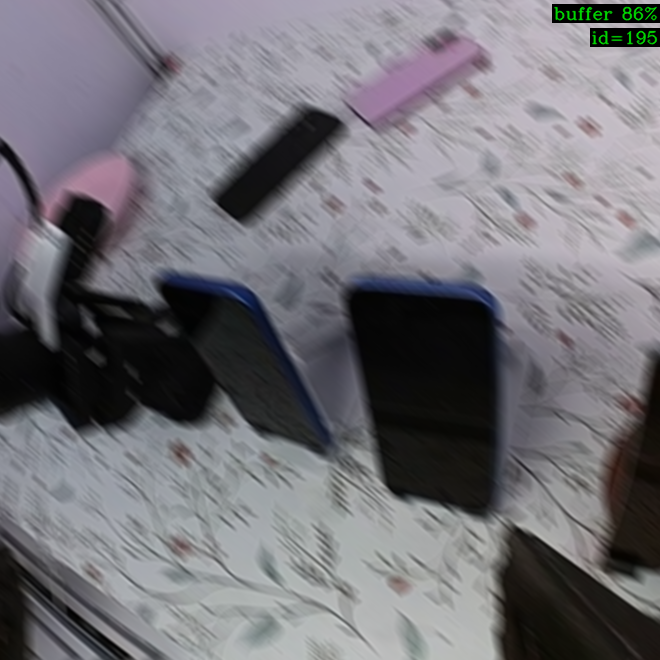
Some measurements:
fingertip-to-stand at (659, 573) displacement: 21.1 cm right, then 13.8 cm down, then 6.8 cm forward
